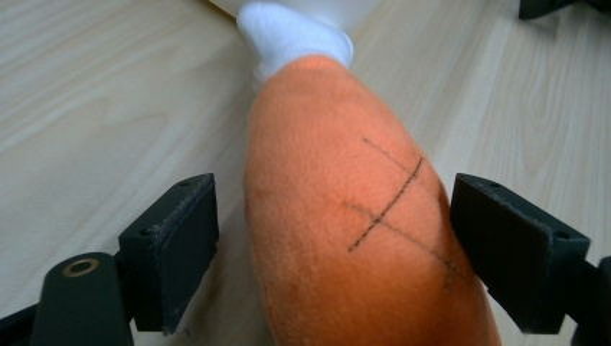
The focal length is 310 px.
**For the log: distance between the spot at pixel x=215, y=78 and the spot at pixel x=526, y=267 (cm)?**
13.5 cm

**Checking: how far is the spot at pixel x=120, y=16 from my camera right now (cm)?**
14.5 cm

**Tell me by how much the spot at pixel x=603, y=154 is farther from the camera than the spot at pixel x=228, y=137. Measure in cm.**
7.2 cm

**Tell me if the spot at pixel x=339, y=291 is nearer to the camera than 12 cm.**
yep

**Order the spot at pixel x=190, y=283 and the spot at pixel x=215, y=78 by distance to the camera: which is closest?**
the spot at pixel x=190, y=283

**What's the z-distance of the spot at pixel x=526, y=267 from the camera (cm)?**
6.7 cm

